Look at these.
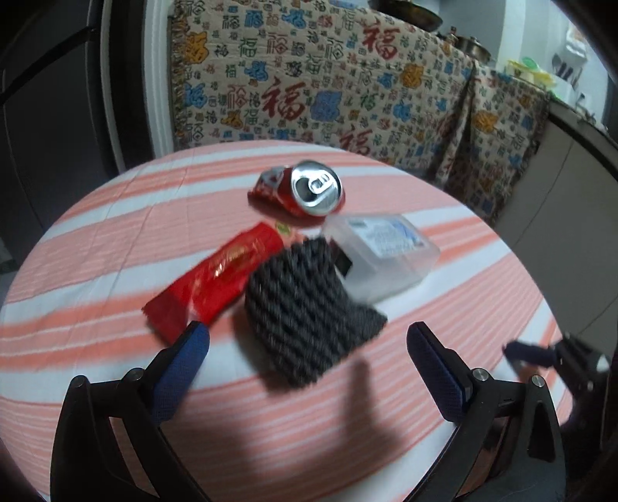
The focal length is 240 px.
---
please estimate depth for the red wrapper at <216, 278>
13.2 cm

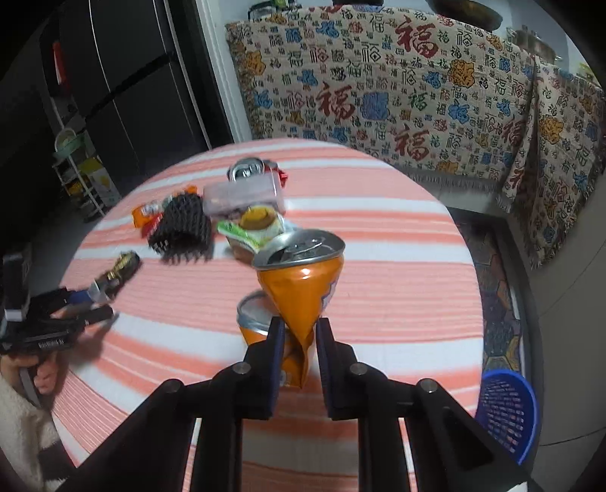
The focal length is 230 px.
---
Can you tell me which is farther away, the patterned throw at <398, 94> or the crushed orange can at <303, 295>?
the patterned throw

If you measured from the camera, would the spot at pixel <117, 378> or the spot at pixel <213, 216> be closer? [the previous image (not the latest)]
the spot at pixel <117, 378>

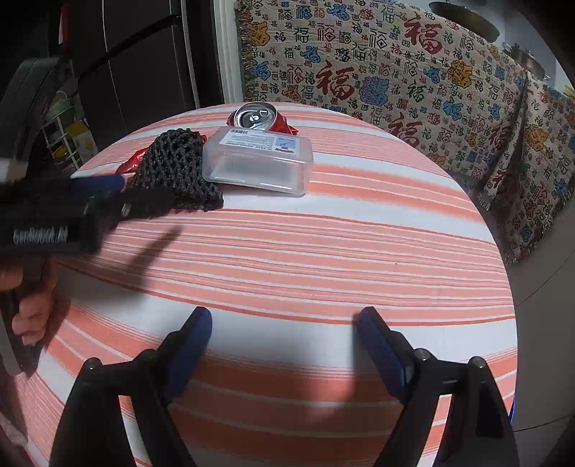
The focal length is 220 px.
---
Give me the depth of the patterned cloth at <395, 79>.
44.5 cm

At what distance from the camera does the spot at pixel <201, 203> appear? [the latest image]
16.4 cm

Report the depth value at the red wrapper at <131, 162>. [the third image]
16.8 cm

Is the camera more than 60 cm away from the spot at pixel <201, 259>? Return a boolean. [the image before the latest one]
false

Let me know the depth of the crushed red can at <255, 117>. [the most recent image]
22.0 cm

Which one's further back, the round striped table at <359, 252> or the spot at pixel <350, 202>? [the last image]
the spot at pixel <350, 202>

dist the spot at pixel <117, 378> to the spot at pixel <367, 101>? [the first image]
78.6 cm

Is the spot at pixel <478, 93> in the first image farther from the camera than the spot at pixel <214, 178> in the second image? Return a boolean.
true

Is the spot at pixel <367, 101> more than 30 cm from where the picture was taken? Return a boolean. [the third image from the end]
true

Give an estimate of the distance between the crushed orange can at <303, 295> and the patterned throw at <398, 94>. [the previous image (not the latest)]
69.4 cm

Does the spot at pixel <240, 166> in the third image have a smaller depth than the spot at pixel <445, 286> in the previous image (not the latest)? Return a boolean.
true

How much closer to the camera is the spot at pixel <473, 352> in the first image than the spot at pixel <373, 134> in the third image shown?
14.0 cm

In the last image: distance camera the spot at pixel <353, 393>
9.2 cm

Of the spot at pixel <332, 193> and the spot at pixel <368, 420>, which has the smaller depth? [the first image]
the spot at pixel <368, 420>

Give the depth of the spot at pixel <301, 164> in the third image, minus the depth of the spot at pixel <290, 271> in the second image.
2.6 cm

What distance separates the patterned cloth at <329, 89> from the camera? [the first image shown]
53.8 cm

